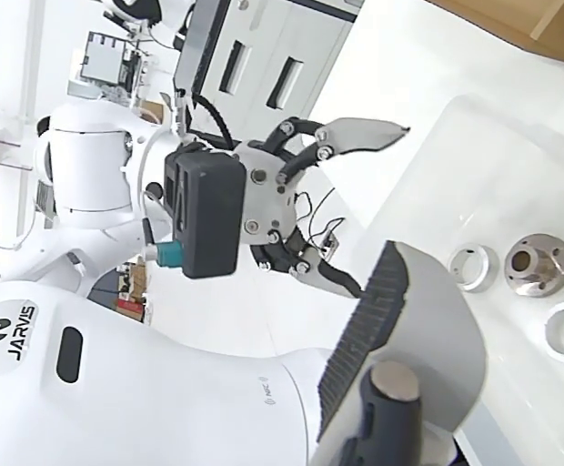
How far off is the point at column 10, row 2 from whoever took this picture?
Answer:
About 4.578m.
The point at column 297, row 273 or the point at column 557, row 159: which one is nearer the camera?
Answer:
The point at column 297, row 273 is the nearer one.
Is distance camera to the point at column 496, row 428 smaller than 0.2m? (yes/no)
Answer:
No.
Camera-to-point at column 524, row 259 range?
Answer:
0.435m, roughly.
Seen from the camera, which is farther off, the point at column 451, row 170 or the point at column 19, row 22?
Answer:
Looks like the point at column 19, row 22.
